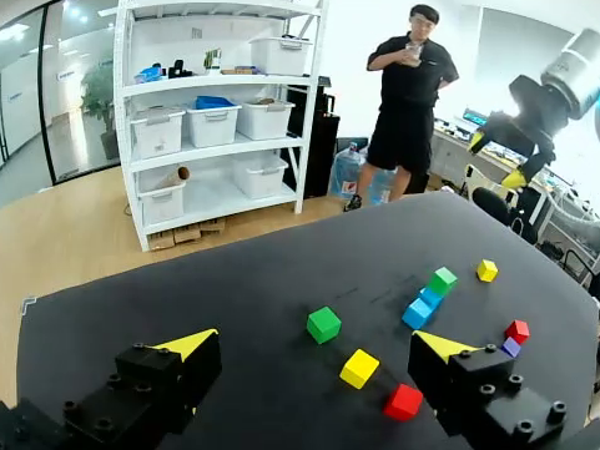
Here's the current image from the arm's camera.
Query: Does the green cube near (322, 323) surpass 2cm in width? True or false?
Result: true
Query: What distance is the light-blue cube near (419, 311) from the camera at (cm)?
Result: about 33.4cm
